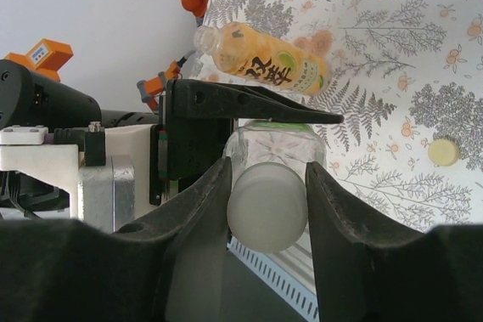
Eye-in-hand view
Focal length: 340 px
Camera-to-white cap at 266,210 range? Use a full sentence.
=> The camera sees the white cap at 266,210 at a depth of 0.128 metres.
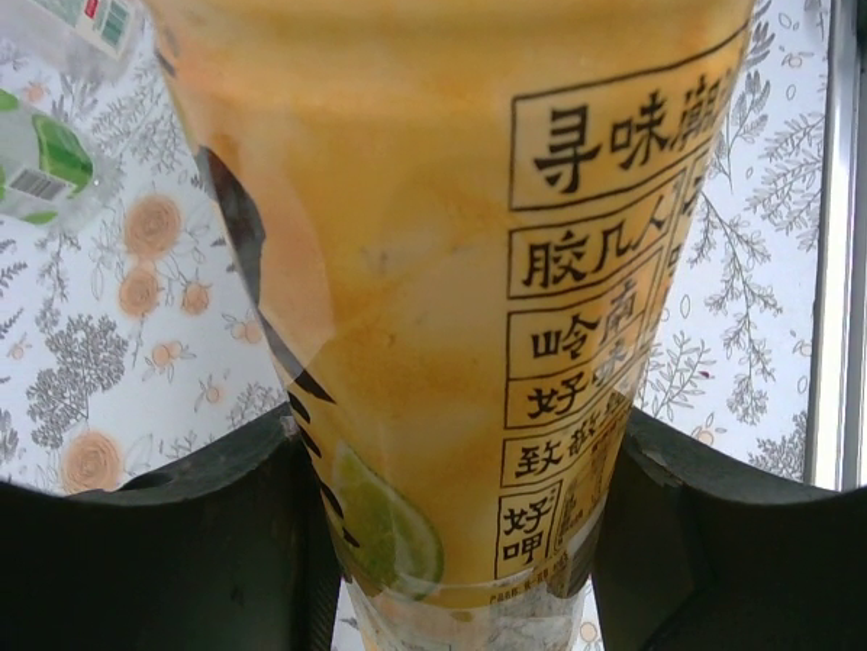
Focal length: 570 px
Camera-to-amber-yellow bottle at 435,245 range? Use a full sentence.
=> The camera sees the amber-yellow bottle at 435,245 at a depth of 0.050 metres.
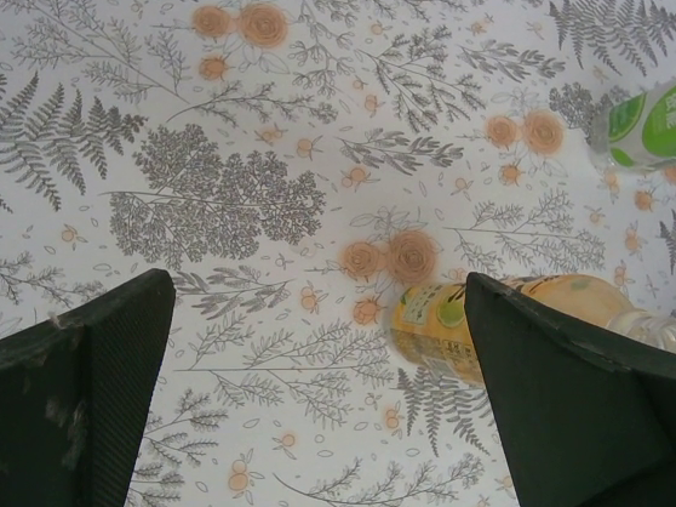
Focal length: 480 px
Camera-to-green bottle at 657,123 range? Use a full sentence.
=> The camera sees the green bottle at 657,123 at a depth of 0.362 metres.
